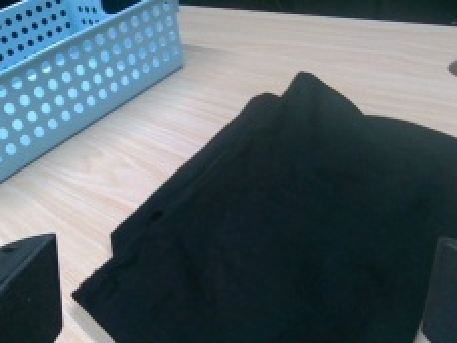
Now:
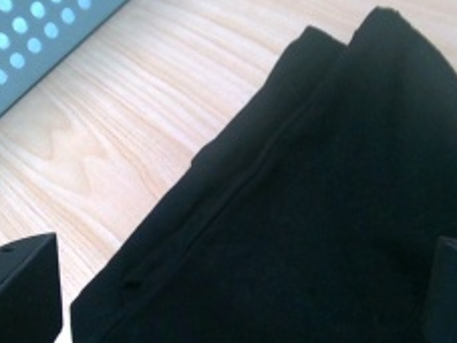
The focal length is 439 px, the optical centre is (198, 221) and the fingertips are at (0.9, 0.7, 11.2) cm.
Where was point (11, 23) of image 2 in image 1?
[67, 90]
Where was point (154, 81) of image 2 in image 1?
[162, 130]
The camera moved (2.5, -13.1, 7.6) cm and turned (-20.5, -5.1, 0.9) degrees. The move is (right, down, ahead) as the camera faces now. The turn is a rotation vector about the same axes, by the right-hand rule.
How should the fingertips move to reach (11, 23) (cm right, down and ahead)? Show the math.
Same point in image 1: (67, 90)
Lens distortion: small
Without the rotation = (67, 90) rotated by (20.5, 5.1, -0.9) degrees = (84, -102)
Disparity in y = -102 - 23 = -125 px
Pixels from centre = -102 - 221 = -323 px
Depth = (focal length * move down - pixels from centre * move ahead) / disparity = (439 * (-13.1) - (-323) * 7.6) / (-125) = (-5750.9 - (-2454.8)) / (-125) = -3296.1 / (-125) = 26.4 cm
Right of the camera ~ -11.4 cm
Down from the camera ~ -12.0 cm
From the fingertips = (right, down, depth) - fingertips = (-11.4, -12.0, 26.4) - (0.9, 0.7, 11.2) = (-12.3, -12.7, 15.2) cm
Between the fingers? no
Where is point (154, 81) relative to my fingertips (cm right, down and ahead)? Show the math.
Same point in image 1: (162, 130)
Lens distortion: small
Without the rotation = (162, 130) rotated by (20.5, 5.1, -0.9) degrees = (196, -54)
Disparity in y = -54 - 81 = -135 px
Pixels from centre = -54 - 221 = -275 px
Depth = (focal length * move down - pixels from centre * move ahead) / disparity = (439 * (-13.1) - (-275) * 7.6) / (-135) = (-5750.9 - (-2090)) / (-135) = -3660.9 / (-135) = 27.1 cm
Right of the camera = (x - centre x) * depth / focal length = (154 - 198) * 27.1 / 439 = -2.7 cm
Down from the camera = (y - centre y) * depth / focal length = (81 - 221) * 27.1 / 439 = -8.6 cm
From the fingertips = (right, down, depth) - fingertips = (-2.7, -8.6, 27.1) - (0.9, 0.7, 11.2) = (-3.6, -9.3, 15.9) cm
Between the fingers? no
